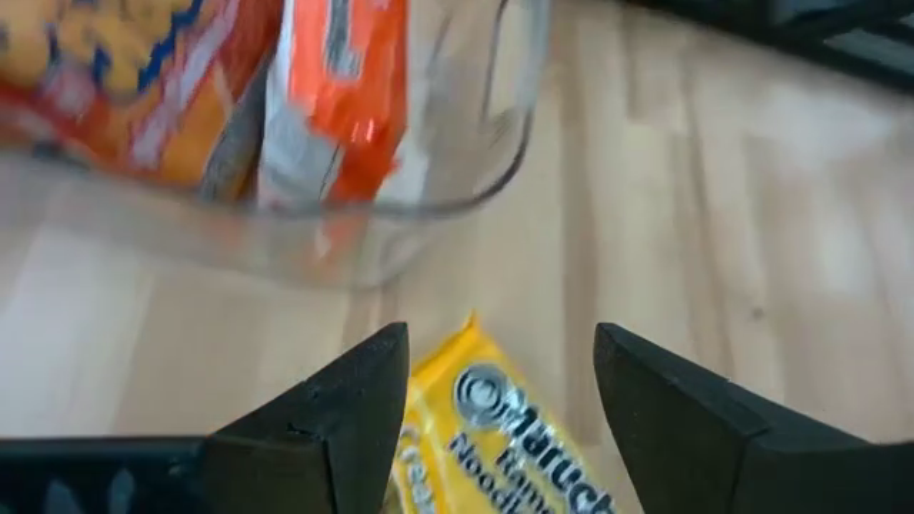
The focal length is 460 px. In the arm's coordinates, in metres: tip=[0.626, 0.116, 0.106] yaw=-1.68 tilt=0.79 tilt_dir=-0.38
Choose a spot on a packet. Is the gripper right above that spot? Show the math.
Packet: pixel (491, 427)
Spot straight below the gripper: (442, 383)
Offset right in the picture ≈ 0.019 m
Offset up in the picture ≈ -0.015 m
Picture right, in the arm's axes = (cos(yaw), sin(yaw)) = (cos(-1.68), sin(-1.68)) = (-0.109, -0.994)
Picture up, in the arm's axes = (-sin(yaw), cos(yaw)) = (0.994, -0.109)
Move = offset right × picture right + offset up × picture up = 0.019 × (-0.109, -0.994) + (-0.015) × (0.994, -0.109) = (-0.017, -0.017) m
Goal = tip + move = (0.626, 0.116) + (-0.017, -0.017) = (0.609, 0.099) m
Length of the move = √((-0.017)² + (-0.017)²) = 0.024 m
Lined up (within 0.02 m)? 0.024 ≥ 0.02, so no
